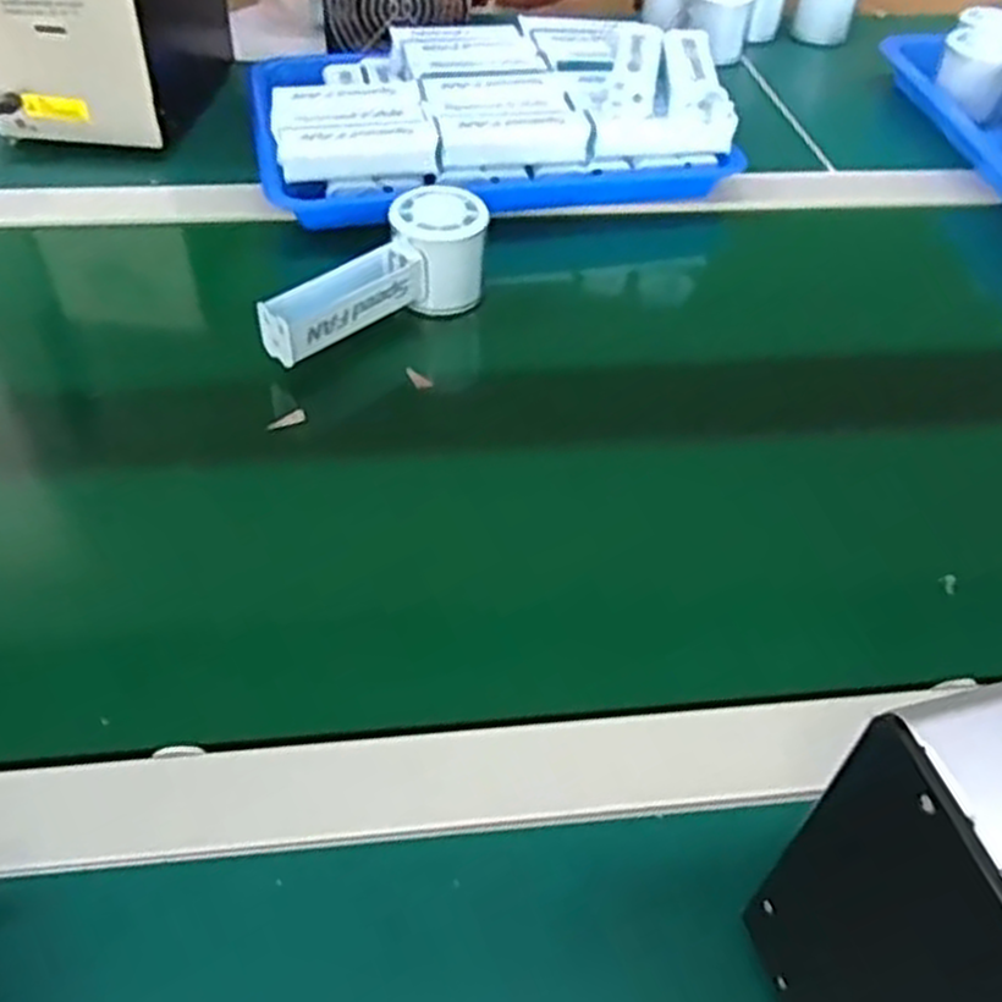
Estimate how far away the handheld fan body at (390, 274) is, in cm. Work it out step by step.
Edge pixels: (256, 309), (487, 236)
Actual size ≈ 14.1 cm
Size in pixels = √((487 - 256)² + (309 - 236)²) = 242 px
Focal length ≈ 950 px
Distance from the camera = focal length × actual size / size in pixels = 950 × 14.1 / 242 = 55.4 cm
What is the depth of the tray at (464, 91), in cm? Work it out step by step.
Edge pixels: (255, 138), (730, 97)
Actual size ≈ 35.1 cm
Size in pixels = √((730 - 255)² + (138 - 97)²) = 477 px
Distance from the camera = focal length × actual size / size in pixels = 950 × 35.1 / 477 = 69.9 cm
